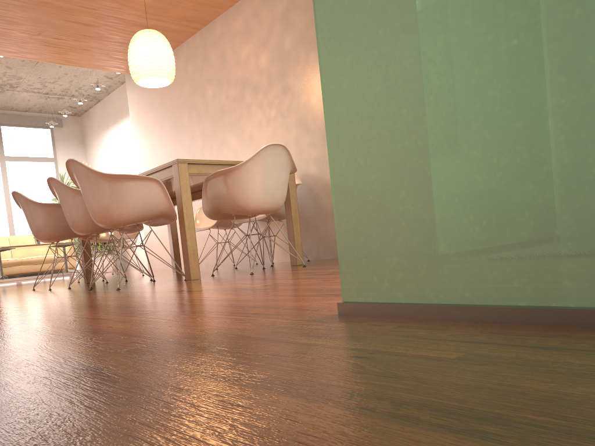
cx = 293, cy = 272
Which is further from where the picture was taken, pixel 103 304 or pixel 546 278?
pixel 103 304

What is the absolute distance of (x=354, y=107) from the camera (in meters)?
1.08

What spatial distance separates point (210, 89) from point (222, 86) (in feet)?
0.88

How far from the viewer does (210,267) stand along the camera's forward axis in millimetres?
6115

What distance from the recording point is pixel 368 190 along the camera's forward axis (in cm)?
107

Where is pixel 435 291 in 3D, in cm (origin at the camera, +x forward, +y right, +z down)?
(98, 27, 4)

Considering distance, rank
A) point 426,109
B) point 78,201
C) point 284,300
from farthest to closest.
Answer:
point 78,201 > point 284,300 > point 426,109

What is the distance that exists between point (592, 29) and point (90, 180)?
3.07 m

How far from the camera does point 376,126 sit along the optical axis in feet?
3.41

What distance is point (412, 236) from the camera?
100 centimetres

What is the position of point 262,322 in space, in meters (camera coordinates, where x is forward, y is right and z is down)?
(1.17, -0.07, 0.11)

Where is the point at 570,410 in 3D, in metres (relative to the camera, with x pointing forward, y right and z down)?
(0.45, 0.24, 0.12)

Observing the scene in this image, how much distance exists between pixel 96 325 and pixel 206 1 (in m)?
4.95

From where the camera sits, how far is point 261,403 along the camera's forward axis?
559 millimetres

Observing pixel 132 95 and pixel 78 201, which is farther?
pixel 132 95

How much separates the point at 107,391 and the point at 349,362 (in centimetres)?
33

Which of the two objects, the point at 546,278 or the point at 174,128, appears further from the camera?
the point at 174,128

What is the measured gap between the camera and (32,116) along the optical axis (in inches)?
413

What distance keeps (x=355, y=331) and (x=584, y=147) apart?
0.46m

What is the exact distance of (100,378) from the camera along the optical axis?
763 mm

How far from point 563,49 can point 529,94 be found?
7 centimetres

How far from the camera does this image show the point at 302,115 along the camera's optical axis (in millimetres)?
4919

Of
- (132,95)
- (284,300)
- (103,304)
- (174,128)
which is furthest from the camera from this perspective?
(132,95)
